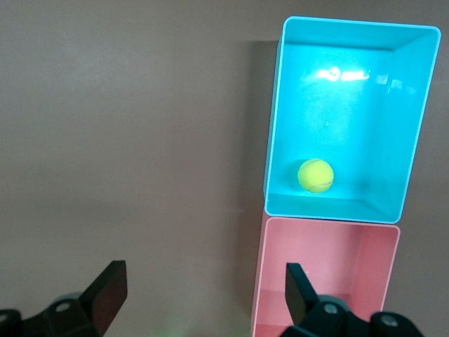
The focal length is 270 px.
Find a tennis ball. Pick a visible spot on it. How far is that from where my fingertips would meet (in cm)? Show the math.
Where the fingertips would meet: pixel (208, 268), depth ≈ 16.4 cm
Tennis ball: pixel (316, 173), depth ≈ 49.6 cm
Forward = object depth - fingertip depth = 49.6 - 16.4 = 33.2 cm
Right of the fingertips ≈ 17.5 cm
Down from the fingertips ≈ -5.2 cm
Distance = √(forward² + right² + down²) = √(33.2² + 17.5² + (-5.2)²) = 37.9 cm
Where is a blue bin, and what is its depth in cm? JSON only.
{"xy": [353, 78], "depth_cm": 52.0}
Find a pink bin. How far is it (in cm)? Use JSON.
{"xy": [346, 258], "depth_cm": 59.7}
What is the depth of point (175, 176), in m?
0.561
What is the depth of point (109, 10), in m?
0.495
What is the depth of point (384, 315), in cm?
9.9
